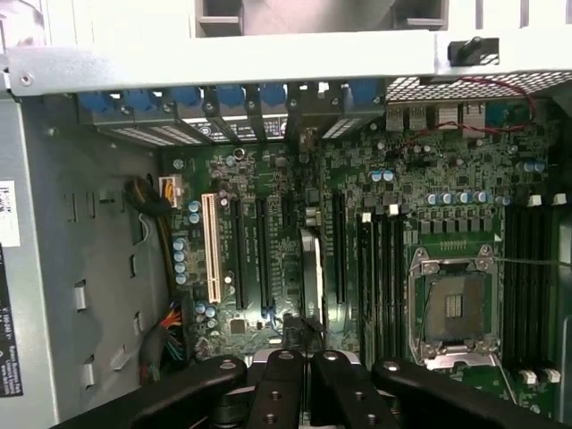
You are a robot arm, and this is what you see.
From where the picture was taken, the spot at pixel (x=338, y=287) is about twenty-nine centimetres away.
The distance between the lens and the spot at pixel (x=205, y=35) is twenty-seven centimetres.
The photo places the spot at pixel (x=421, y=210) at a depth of twenty-nine centimetres.
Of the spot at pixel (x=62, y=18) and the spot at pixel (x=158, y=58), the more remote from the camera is the spot at pixel (x=62, y=18).
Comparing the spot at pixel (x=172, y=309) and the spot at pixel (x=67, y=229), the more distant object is the spot at pixel (x=172, y=309).
